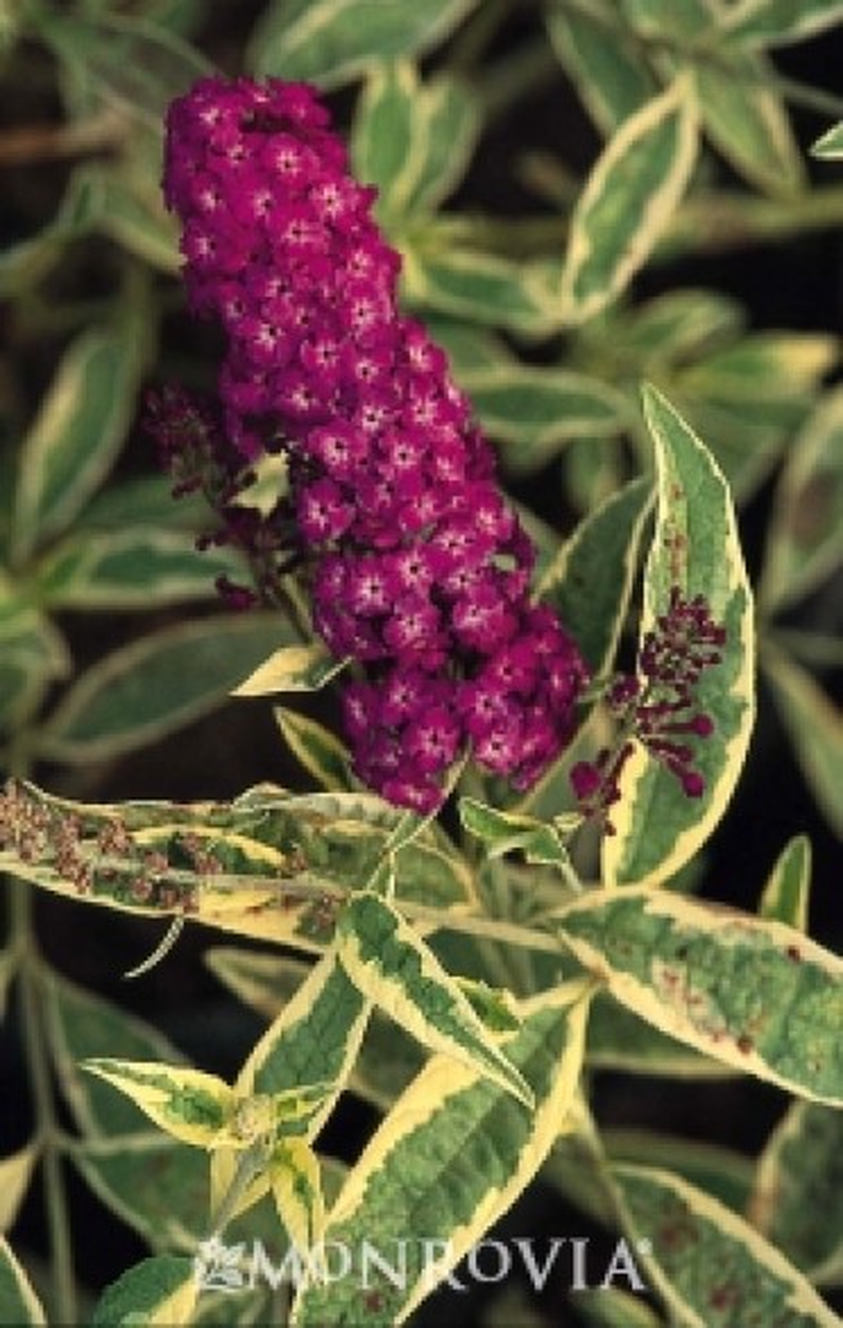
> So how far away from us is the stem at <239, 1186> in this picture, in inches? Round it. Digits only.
19
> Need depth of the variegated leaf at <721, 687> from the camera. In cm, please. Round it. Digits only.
51
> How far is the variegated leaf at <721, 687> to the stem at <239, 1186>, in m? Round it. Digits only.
0.11
